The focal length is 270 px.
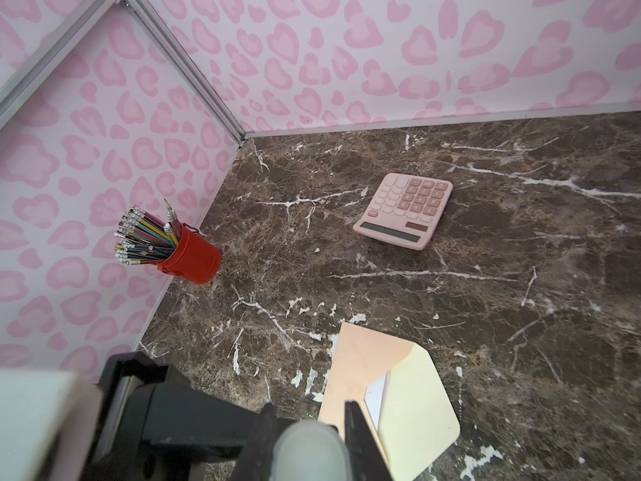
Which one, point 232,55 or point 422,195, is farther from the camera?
point 232,55

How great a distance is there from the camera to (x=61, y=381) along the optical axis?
0.205 ft

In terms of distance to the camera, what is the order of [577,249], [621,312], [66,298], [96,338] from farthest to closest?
1. [96,338]
2. [66,298]
3. [577,249]
4. [621,312]

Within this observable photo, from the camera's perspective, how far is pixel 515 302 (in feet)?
1.194

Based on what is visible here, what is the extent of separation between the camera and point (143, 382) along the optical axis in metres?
0.122

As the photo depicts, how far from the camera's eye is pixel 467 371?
0.352 meters

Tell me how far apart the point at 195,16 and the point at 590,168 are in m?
0.758

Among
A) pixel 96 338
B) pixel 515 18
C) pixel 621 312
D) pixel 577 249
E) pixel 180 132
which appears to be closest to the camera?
pixel 621 312

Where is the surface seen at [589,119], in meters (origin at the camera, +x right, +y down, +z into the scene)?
(0.406, -0.173, 0.431)

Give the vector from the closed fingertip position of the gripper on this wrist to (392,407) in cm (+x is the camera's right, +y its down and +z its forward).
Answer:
(9.9, 15.6, 26.7)

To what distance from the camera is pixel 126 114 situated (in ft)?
1.950

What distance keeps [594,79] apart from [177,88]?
2.732 ft

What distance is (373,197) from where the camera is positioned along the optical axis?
49.9cm

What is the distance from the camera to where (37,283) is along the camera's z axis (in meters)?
0.506

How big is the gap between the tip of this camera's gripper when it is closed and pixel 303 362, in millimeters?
369

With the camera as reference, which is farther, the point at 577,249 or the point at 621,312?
the point at 577,249

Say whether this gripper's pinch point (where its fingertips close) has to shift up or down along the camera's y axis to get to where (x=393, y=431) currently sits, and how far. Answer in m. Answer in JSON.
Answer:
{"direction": "down", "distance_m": 0.178}

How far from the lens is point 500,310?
367 millimetres

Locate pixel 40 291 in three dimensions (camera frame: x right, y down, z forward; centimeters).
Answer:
(-56.2, 9.5, 51.2)

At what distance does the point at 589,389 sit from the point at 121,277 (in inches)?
33.21

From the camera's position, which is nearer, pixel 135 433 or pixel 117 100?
pixel 135 433

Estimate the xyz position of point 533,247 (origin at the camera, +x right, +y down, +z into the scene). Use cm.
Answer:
(29.0, 0.8, 38.4)

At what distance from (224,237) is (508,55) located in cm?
62.5

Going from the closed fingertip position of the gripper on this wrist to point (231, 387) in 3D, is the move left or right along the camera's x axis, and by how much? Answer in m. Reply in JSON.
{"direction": "left", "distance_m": 0.151}

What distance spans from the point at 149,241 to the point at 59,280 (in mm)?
220

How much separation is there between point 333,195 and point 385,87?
22.7cm

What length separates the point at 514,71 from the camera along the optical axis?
0.453 meters
